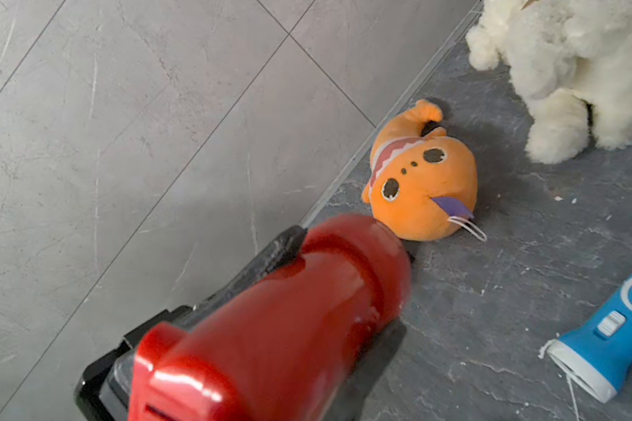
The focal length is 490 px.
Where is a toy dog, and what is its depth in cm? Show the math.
Location: (423, 183)
Endpoints: (367, 182), (475, 166)
Size in pixels = √((475 - 367)² + (182 - 166)²) = 109 px
True size ≈ 11.1 cm
Distance from the camera = focal length · true size / size in pixels = 490 · 11.1 / 109 = 49.9 cm
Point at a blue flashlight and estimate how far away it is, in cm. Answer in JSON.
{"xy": [596, 352], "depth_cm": 35.3}
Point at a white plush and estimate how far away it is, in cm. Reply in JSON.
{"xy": [596, 48], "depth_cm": 41.3}
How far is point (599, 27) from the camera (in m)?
0.407
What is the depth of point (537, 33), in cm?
44.2
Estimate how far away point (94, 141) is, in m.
0.654
